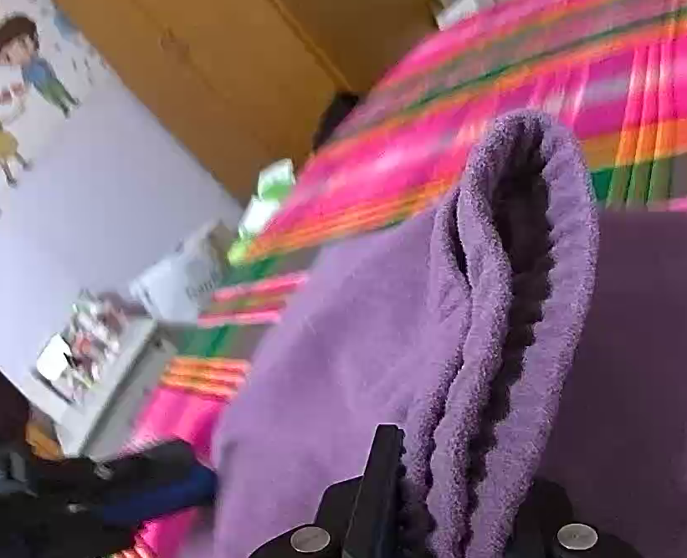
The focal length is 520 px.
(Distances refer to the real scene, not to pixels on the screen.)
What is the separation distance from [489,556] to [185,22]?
57.28 inches

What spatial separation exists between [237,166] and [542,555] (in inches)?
67.28

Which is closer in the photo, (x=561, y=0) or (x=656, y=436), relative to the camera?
(x=656, y=436)

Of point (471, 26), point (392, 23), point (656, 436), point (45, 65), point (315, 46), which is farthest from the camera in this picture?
point (45, 65)

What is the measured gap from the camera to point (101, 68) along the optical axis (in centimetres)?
158.5

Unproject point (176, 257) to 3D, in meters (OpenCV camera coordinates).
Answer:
(-0.511, -0.069, 1.518)

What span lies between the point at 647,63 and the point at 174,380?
1.420 feet

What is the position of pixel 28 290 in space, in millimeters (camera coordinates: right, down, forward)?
(-1010, 21, 1413)

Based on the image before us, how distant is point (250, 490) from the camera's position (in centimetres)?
19.6

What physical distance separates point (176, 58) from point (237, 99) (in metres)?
0.243

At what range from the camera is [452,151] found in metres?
0.343

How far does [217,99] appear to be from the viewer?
1445mm

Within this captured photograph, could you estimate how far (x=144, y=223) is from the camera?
166.3 centimetres

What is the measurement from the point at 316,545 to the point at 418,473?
0.025 m

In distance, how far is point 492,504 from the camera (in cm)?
7.9

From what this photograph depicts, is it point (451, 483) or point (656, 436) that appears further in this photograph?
point (656, 436)

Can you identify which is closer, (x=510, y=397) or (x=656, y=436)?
(x=510, y=397)

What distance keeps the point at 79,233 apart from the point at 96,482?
1.576m

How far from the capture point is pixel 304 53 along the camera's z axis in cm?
114.5

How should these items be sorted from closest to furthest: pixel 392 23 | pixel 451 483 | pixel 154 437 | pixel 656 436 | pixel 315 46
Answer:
pixel 451 483
pixel 656 436
pixel 154 437
pixel 315 46
pixel 392 23

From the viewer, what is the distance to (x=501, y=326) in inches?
3.70

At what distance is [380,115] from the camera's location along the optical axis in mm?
531

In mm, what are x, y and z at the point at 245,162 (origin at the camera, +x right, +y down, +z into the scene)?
(-326, -373, 1628)
